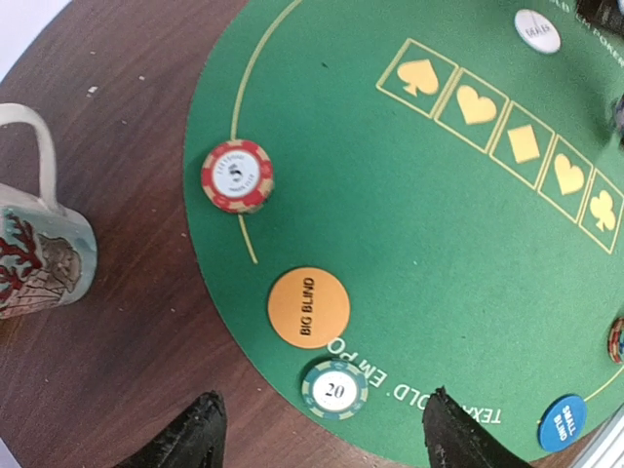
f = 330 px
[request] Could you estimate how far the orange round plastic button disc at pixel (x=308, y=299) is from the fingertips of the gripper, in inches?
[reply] about 4.0 inches
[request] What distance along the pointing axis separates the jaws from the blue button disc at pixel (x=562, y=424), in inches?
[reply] about 1.7 inches
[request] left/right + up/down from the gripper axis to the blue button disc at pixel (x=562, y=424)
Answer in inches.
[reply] 7.2 inches right and 4.5 inches down
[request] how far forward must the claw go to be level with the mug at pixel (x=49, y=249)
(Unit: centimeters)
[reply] about 7.1 centimeters
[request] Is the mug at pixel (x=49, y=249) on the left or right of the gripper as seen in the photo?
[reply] left
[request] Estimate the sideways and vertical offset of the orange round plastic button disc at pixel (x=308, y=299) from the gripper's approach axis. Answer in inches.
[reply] 0.4 inches left and 1.0 inches down
